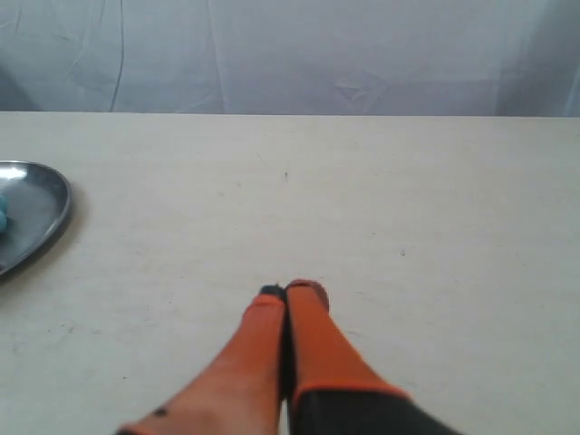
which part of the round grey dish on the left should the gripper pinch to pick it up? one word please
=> rim
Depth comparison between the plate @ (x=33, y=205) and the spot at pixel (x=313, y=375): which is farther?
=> the plate @ (x=33, y=205)
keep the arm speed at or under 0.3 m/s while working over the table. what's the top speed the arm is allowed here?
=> the arm can go up to 0.3 m/s.
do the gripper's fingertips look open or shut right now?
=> pretty much shut
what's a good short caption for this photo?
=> robot gripper over a mostly bare table
